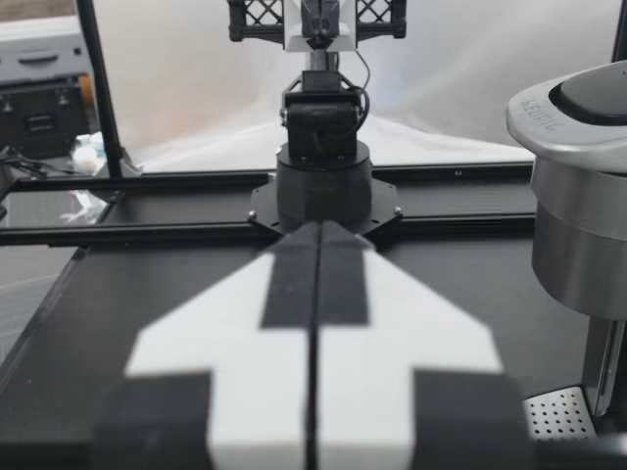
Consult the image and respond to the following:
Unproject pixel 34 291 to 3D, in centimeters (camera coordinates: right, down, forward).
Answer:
(-30.7, 5.3, 69.4)

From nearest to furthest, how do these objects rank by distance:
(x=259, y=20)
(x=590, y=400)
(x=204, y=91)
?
(x=590, y=400) → (x=259, y=20) → (x=204, y=91)

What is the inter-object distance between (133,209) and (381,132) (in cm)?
43.8

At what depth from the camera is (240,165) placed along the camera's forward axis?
3.182 feet

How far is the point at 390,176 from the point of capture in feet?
2.999

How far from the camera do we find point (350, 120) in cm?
71.8

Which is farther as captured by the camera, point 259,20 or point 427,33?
point 427,33

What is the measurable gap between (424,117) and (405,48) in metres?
0.120

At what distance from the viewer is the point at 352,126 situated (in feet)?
2.375

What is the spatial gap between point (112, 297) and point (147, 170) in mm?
352

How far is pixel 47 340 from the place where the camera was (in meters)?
0.614

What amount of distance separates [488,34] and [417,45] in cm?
11.6

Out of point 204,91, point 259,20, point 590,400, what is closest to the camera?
point 590,400

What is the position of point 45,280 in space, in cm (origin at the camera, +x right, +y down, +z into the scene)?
(-30.4, 4.2, 71.4)

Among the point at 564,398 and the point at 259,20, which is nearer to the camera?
the point at 564,398

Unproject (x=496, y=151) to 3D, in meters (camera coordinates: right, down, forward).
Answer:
(0.298, -0.149, 1.003)

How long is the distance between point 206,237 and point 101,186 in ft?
0.834

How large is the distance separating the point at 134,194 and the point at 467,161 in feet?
1.670

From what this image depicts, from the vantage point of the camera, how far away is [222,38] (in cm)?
93.8

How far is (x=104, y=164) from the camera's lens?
97.7cm

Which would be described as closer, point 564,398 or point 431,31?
point 564,398

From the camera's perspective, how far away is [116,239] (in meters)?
0.792

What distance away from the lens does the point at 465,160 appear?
972 millimetres
